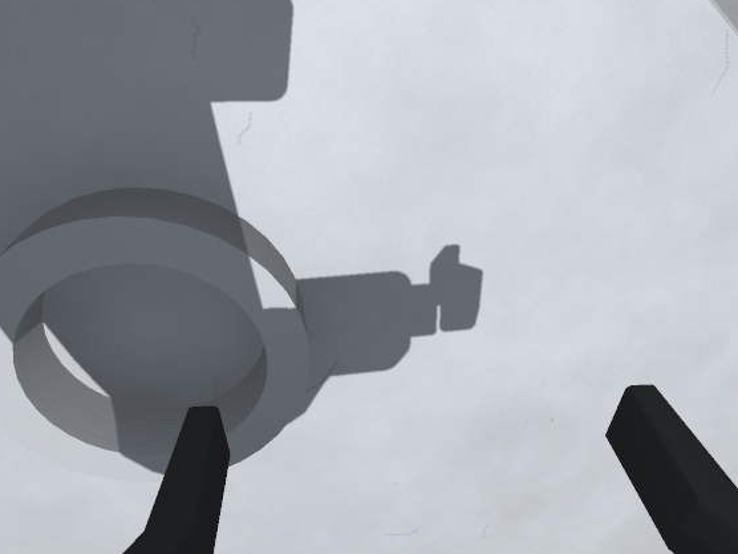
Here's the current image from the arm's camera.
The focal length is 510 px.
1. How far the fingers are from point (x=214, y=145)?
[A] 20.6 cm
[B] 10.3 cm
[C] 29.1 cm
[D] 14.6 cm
B
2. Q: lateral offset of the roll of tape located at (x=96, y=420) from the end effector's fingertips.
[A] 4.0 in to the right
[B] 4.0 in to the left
B
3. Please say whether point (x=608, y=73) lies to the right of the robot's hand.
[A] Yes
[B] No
A
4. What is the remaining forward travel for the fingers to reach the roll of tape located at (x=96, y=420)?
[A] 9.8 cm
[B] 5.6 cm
B
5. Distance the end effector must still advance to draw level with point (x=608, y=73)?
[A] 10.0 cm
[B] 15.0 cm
A
